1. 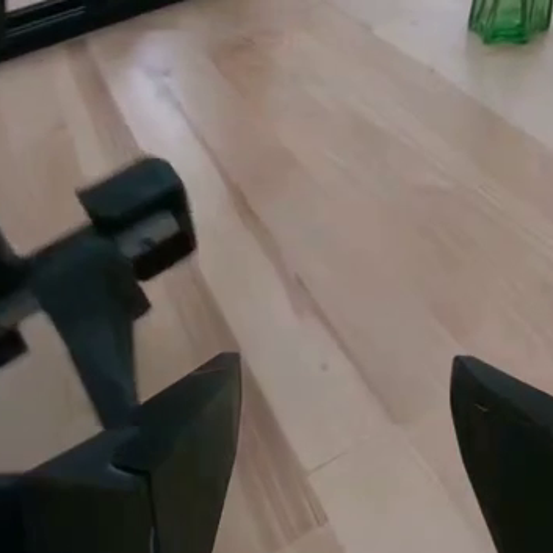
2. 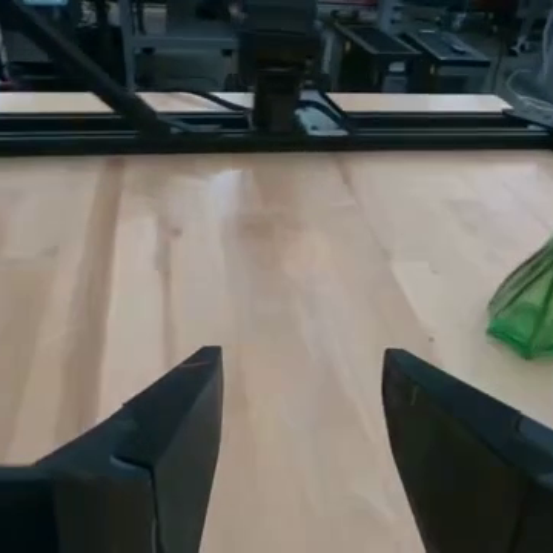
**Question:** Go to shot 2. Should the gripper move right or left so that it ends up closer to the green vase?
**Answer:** right

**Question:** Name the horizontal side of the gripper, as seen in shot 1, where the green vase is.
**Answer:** right

